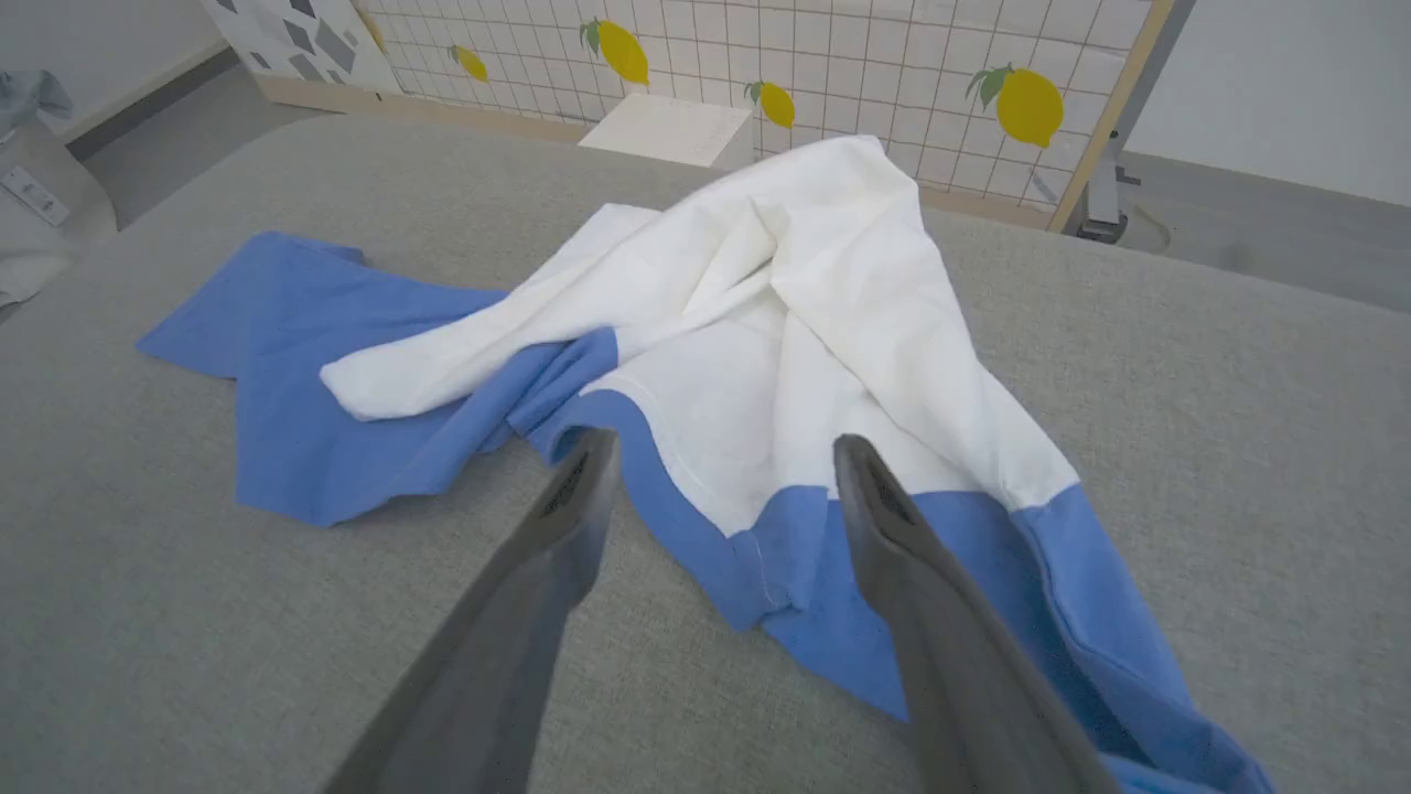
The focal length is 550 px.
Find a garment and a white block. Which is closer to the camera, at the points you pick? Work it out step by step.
Garment: at (736, 326), depth ≈ 24.6 cm
White block: at (664, 128), depth ≈ 83.4 cm
Depths: 24.6 < 83.4
Answer: garment
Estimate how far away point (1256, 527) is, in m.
0.190
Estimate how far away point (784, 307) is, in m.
0.252
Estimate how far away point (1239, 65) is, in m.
0.674
